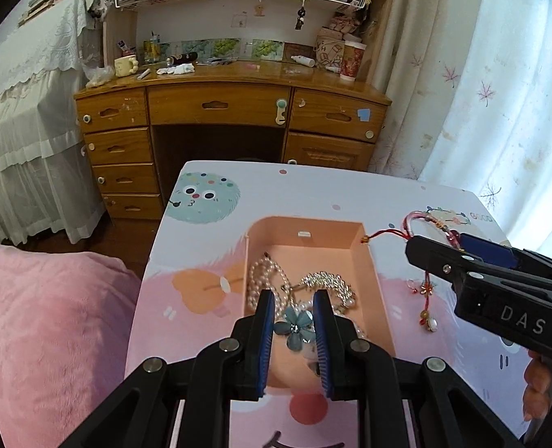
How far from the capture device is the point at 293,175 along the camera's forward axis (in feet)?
1.360

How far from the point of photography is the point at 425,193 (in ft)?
1.435

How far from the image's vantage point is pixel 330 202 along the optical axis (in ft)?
1.229

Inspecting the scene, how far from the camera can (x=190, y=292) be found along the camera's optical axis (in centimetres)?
24.5

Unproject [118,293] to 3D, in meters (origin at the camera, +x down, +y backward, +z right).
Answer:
(0.136, -0.425, -0.324)

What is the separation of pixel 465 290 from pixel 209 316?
217 millimetres

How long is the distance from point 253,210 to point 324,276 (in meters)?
0.137

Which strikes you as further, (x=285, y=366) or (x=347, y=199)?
(x=347, y=199)

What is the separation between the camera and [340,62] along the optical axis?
3.032 feet

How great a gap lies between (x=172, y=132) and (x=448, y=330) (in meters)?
1.060

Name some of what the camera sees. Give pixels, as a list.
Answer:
- pearl strands [259, 280]
- bracelet [433, 227]

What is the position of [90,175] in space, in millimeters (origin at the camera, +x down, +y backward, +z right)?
(-234, -918, -868)

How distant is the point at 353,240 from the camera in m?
0.292

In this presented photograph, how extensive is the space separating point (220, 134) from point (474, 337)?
930 millimetres

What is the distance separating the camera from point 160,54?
951mm

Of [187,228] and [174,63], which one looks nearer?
[187,228]

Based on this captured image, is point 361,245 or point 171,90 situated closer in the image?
point 361,245

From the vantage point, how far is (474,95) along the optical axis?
1.249 ft
